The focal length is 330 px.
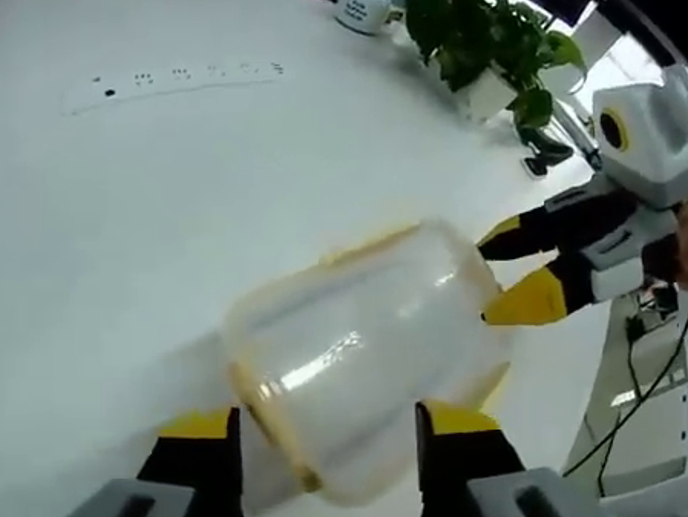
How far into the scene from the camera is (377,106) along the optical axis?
0.408 m

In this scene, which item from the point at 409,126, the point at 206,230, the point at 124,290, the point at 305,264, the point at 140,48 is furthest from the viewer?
the point at 409,126

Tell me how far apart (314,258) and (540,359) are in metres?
0.288

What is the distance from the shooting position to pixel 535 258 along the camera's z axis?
0.413m

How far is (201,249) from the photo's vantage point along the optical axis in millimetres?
206

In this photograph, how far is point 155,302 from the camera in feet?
0.572

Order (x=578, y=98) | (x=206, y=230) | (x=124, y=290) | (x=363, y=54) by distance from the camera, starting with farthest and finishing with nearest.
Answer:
(x=578, y=98), (x=363, y=54), (x=206, y=230), (x=124, y=290)

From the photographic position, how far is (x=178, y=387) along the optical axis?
6.24 inches

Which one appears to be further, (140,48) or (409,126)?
(409,126)

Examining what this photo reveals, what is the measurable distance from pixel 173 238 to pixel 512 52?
552 mm

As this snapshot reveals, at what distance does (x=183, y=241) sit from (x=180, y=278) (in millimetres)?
28

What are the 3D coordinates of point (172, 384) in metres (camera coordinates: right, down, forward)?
(-0.098, 0.073, 0.158)

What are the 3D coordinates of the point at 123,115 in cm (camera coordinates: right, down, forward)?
(-19.8, -12.9, 22.2)

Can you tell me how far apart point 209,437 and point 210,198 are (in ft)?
0.613

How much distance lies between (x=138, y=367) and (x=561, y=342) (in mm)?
461

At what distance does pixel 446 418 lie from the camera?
9.4 centimetres

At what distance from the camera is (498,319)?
0.558 feet

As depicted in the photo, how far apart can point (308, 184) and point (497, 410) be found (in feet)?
0.884

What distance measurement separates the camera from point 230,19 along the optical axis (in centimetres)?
38.4

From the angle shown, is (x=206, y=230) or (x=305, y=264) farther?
(x=305, y=264)

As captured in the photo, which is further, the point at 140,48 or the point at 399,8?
the point at 399,8

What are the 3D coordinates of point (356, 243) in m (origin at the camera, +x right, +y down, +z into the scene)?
(0.010, -0.013, 0.270)

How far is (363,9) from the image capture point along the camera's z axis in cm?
51.5
